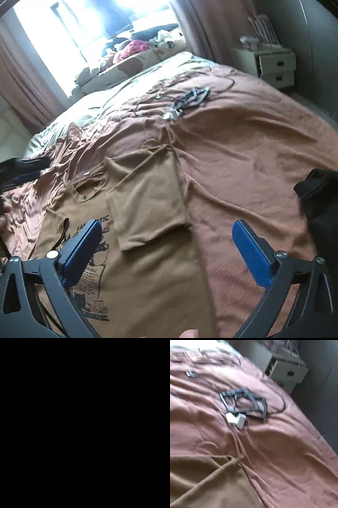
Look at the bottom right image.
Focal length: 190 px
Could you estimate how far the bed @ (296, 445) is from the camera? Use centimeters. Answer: 47.4 cm.
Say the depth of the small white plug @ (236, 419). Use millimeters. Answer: 433 mm.
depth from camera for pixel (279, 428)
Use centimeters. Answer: 47.3 cm.
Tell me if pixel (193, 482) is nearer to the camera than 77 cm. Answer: Yep.
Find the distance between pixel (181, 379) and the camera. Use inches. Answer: 19.3 in.
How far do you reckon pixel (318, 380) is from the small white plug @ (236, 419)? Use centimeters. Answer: 117.3 cm.
